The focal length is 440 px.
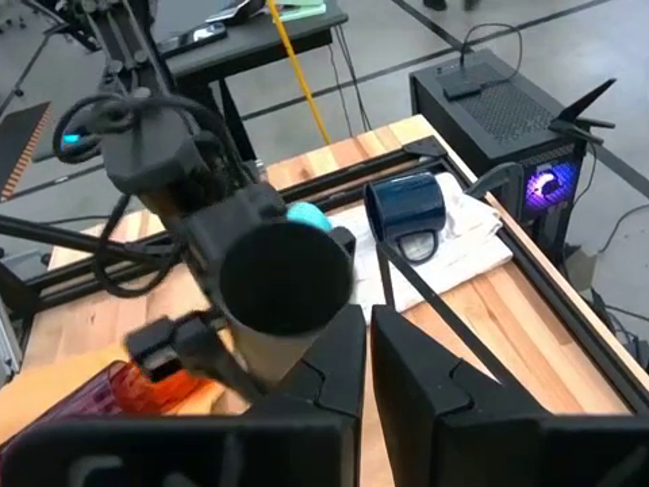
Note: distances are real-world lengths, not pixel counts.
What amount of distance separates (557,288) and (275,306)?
432 millimetres

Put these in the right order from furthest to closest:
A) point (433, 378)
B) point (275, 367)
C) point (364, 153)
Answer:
point (364, 153), point (275, 367), point (433, 378)

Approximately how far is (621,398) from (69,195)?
276.8cm

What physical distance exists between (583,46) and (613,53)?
0.561 ft

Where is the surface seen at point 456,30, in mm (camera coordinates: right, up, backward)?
(901, 1453, -2972)

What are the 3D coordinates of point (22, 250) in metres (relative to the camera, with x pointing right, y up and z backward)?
(-1.589, -0.039, -2.309)

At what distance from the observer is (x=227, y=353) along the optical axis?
0.290 meters

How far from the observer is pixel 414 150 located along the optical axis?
765 mm

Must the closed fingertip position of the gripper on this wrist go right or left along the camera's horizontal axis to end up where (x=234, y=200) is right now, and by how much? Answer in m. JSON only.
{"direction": "left", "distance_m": 0.070}

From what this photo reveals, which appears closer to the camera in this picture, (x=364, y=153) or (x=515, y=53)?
(x=364, y=153)

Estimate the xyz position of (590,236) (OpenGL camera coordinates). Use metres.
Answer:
(0.997, 0.028, -1.622)

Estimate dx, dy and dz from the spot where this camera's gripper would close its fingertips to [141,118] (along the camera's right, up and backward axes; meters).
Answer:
(-0.137, 0.104, -0.191)

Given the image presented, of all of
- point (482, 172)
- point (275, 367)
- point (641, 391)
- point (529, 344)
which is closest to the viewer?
point (275, 367)

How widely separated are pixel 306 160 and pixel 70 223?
1.974 m

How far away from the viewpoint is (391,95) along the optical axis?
2570mm

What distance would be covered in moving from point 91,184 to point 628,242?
2671 millimetres

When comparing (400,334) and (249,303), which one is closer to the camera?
(400,334)

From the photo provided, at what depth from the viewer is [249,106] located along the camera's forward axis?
277.0 centimetres

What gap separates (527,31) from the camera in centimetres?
277.7

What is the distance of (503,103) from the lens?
1.115m

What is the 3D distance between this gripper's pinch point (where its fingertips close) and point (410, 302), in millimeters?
473

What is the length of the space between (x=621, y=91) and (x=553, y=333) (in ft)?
7.362

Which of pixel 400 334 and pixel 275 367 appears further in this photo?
pixel 275 367

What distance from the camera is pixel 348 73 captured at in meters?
2.821

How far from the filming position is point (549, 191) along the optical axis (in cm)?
108.4

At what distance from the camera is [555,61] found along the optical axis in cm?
248.0

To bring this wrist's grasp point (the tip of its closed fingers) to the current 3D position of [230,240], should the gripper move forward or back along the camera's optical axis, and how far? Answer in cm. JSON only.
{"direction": "forward", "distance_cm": 16.0}
